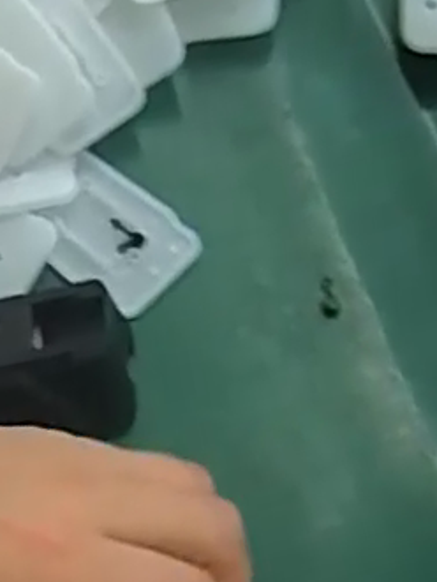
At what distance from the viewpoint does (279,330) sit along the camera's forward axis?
14.49 inches

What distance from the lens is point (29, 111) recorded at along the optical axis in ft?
1.256

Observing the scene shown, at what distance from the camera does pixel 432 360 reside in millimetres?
361

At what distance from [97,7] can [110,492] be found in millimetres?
216

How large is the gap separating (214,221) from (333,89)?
7.5 cm

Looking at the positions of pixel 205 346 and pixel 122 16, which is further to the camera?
pixel 122 16

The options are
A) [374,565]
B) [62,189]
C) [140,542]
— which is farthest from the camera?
[62,189]

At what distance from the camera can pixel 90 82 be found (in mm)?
388

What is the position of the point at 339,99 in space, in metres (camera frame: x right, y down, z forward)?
(0.046, -0.073, 0.410)

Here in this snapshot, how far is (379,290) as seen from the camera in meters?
0.374

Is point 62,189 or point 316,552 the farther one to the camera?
point 62,189

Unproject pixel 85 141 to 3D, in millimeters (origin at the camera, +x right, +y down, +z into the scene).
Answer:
(-50, -55, 388)

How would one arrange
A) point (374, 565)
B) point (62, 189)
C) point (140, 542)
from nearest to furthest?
point (140, 542) → point (374, 565) → point (62, 189)

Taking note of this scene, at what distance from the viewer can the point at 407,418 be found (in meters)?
0.352

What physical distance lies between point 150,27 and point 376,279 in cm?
13.0

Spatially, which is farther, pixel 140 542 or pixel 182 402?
pixel 182 402

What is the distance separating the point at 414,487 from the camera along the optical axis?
1.120 ft

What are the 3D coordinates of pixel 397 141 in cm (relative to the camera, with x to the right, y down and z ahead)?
(6.6, -5.5, 39.6)

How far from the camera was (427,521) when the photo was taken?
13.26 inches

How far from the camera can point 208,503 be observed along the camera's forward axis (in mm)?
281

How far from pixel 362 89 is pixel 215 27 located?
61 mm

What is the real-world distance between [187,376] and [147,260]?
0.151ft

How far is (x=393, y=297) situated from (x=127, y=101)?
0.400 feet
